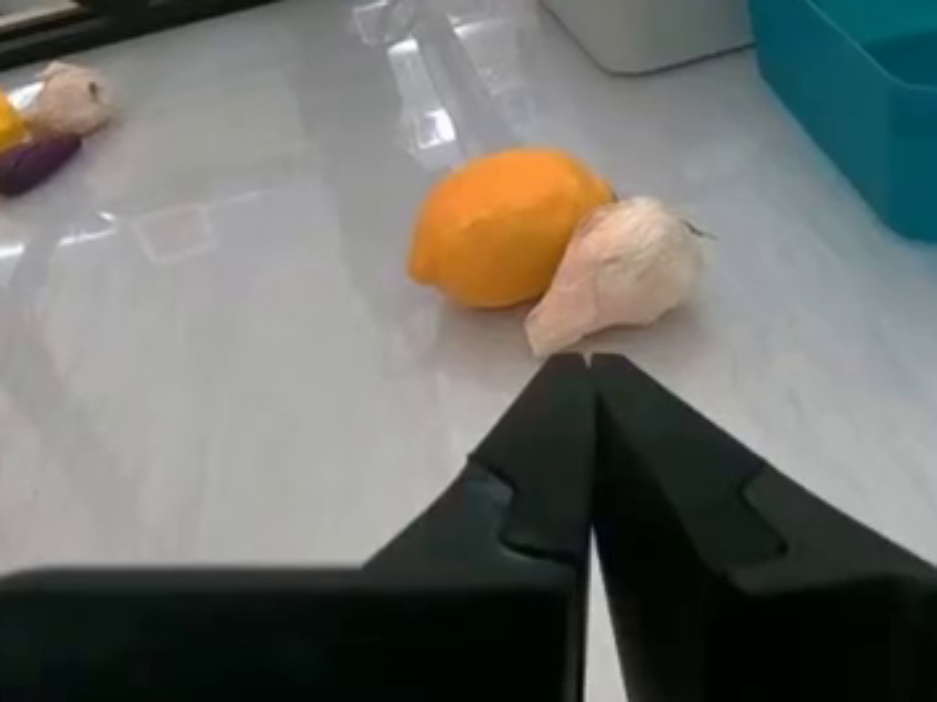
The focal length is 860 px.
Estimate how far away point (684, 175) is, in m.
0.371
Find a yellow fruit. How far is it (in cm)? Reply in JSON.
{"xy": [505, 207], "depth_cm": 29.9}
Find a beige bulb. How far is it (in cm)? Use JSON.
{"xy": [629, 267], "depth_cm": 27.6}
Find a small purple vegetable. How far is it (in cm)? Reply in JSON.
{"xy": [30, 162], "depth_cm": 46.6}
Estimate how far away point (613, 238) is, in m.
0.283
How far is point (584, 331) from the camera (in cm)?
28.9
